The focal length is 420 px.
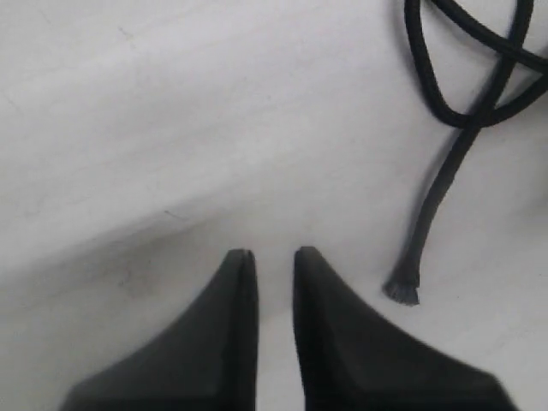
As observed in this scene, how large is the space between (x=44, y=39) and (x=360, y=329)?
157 millimetres

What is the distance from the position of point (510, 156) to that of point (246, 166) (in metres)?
0.14

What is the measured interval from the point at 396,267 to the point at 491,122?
85mm

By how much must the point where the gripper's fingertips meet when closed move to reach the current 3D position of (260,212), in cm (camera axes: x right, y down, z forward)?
(-0.7, -2.0, 7.4)

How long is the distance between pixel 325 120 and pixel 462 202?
0.281ft

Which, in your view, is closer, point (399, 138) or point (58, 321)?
point (58, 321)

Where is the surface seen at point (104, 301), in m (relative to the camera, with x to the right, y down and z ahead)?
(-0.073, 0.050, 0.185)

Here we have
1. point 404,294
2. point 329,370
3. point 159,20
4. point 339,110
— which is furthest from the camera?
point 404,294

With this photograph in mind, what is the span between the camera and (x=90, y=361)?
18.8 centimetres

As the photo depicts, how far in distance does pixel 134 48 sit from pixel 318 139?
0.09 metres

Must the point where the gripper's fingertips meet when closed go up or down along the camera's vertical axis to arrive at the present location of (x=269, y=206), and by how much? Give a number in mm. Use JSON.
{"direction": "up", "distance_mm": 23}

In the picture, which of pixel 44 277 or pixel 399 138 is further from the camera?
pixel 399 138

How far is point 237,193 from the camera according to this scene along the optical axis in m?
0.19

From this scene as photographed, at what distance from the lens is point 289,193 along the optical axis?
0.640ft

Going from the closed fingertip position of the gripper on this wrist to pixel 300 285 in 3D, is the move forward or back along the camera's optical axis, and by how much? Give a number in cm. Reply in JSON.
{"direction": "back", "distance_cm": 2.0}

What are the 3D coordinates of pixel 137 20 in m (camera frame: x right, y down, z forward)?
(-0.054, -0.066, 0.168)

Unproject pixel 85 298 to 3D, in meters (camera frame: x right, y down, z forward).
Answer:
(-0.081, 0.048, 0.183)

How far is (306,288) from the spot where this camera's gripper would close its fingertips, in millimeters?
29

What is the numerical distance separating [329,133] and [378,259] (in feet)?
0.23

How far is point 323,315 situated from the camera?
0.08 metres

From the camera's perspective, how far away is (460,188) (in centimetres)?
21.5

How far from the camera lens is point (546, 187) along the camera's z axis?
226mm

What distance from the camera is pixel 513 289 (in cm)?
23.4

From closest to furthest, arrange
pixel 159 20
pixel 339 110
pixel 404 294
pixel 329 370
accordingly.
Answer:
1. pixel 329 370
2. pixel 159 20
3. pixel 339 110
4. pixel 404 294

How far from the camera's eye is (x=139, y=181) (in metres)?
0.18

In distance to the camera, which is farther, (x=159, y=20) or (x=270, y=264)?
(x=270, y=264)

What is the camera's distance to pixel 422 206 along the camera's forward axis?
0.21 m
